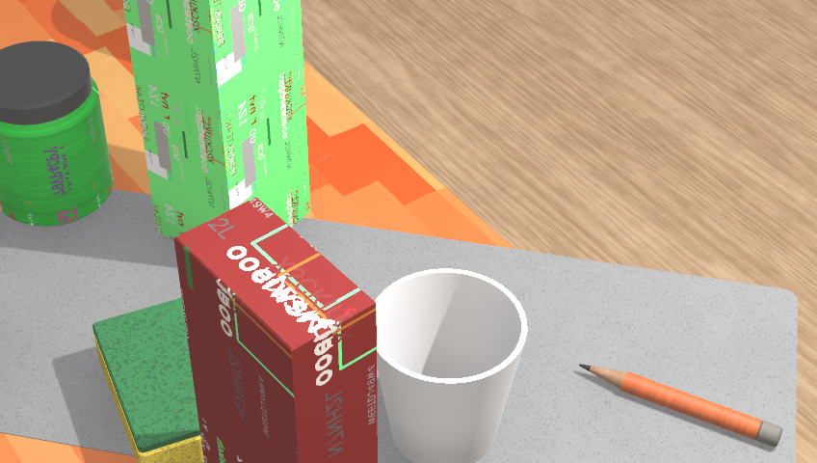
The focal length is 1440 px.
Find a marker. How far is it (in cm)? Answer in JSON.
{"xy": [691, 405], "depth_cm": 78.4}
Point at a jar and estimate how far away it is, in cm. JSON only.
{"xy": [50, 136], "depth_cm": 84.9}
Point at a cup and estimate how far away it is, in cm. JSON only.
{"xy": [448, 345], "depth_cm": 78.1}
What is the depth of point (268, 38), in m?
0.797
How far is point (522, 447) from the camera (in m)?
0.774
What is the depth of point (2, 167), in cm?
86.8
